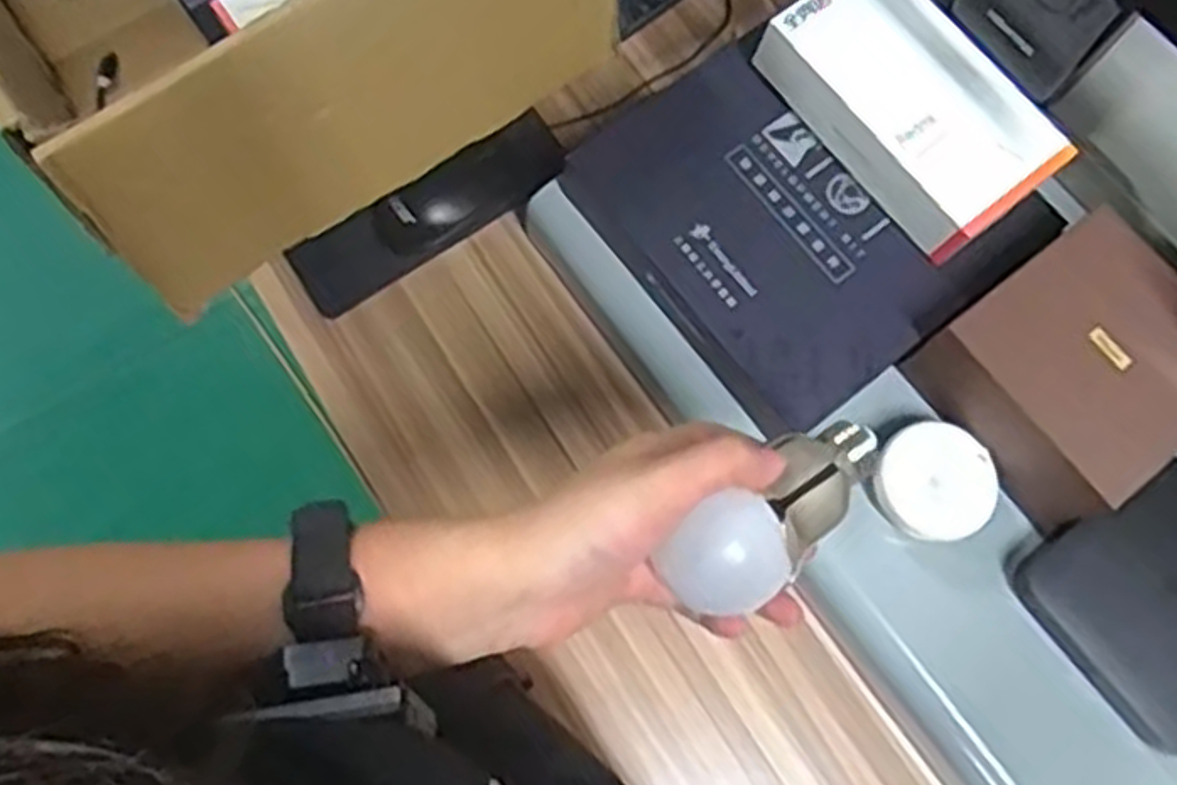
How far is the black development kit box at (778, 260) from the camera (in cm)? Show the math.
Opposite edges: (682, 75), (913, 352)
Physical size: about 20.4 cm
Size in pixels = sqrt((913 - 682)^2 + (352 - 75)^2) = 361 px
Focal length: about 1060 px
Depth = focal length * physical size / size in pixels = 1060 * 20.4 / 361 = 59.9 cm
